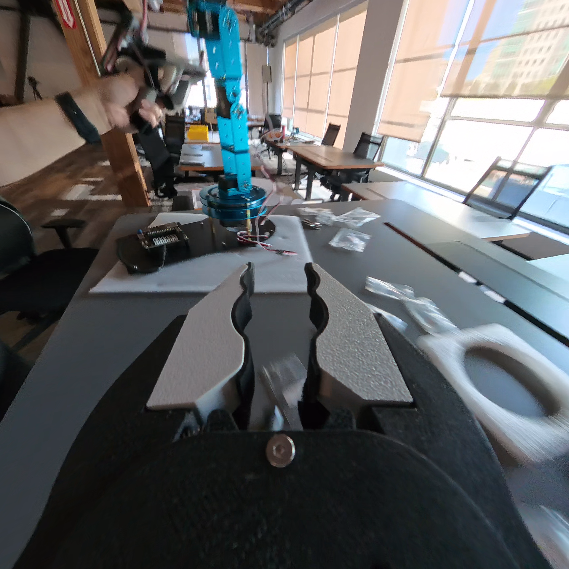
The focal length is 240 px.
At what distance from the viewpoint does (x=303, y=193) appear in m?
4.135

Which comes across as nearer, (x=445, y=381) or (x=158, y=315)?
(x=445, y=381)

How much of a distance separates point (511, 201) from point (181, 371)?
9.107ft

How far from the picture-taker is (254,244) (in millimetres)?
445

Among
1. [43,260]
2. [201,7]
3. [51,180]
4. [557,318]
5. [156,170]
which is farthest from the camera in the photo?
[51,180]

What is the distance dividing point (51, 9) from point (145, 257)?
27.489ft

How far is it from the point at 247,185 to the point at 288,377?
0.333 m

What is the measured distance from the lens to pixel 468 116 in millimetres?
3190

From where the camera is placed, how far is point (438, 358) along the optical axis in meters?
0.256

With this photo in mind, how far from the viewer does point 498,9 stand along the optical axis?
2.705 m

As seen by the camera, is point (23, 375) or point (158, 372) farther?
point (23, 375)

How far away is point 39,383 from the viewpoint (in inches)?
8.77

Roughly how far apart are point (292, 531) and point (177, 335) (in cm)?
6.3

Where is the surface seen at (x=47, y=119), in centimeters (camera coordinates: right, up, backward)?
(-35.4, 24.7, -35.7)

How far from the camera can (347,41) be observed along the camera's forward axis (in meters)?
4.916

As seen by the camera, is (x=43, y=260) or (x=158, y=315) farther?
(x=43, y=260)

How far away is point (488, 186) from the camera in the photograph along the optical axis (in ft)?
6.979

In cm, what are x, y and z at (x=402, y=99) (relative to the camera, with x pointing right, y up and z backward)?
(194.7, 305.9, -394.5)

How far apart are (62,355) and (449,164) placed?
4.642 metres

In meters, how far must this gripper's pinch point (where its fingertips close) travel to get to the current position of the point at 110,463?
0.119

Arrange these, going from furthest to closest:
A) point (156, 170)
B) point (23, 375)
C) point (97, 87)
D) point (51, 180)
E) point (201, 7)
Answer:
point (51, 180)
point (156, 170)
point (97, 87)
point (23, 375)
point (201, 7)

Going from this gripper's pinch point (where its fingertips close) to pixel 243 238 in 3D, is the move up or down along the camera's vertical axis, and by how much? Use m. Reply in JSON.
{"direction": "up", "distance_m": 0.069}

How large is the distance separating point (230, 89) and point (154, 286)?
30.1 centimetres

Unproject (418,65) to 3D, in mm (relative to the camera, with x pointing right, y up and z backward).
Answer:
(2013, 3300, -3599)

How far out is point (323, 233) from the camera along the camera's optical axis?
0.515 meters

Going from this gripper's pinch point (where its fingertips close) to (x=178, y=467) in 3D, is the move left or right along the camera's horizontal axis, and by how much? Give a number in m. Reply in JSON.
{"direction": "left", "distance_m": 0.020}

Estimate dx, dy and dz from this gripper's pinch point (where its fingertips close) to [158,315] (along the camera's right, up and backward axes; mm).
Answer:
(-156, -52, -145)
